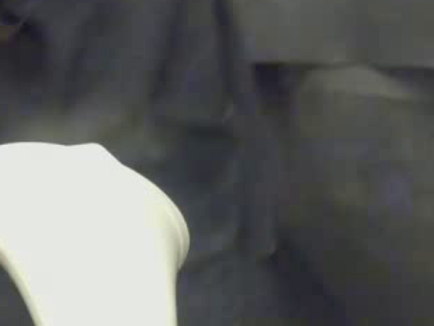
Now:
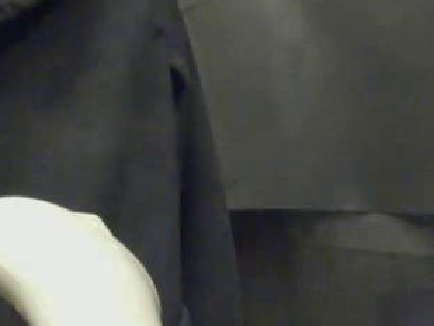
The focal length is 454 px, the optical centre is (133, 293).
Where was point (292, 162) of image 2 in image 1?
[286, 30]
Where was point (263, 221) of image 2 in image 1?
[265, 70]
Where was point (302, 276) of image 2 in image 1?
[298, 119]
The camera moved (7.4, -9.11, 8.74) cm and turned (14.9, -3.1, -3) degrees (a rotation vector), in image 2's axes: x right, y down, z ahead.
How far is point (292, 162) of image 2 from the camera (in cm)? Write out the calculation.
Match in image 1: (286, 30)
Lens distortion: too large to triangulate
Depth by eye ~ 50.1 cm
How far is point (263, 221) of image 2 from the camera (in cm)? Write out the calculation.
Match in image 1: (265, 70)
Lens distortion: too large to triangulate
Depth by eye ~ 55.5 cm
